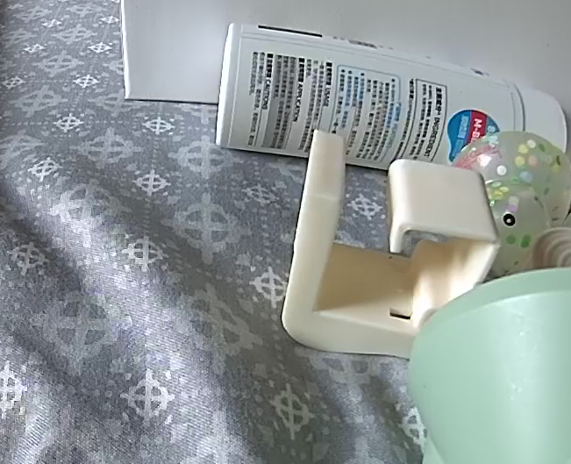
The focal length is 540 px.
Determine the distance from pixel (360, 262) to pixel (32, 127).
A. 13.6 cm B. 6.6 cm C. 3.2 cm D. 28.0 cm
A

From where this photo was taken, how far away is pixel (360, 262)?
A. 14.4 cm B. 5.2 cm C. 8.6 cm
A

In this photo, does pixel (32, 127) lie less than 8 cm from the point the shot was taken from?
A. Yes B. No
B

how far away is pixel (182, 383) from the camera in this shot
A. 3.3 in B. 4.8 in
B

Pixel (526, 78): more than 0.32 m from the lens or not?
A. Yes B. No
B

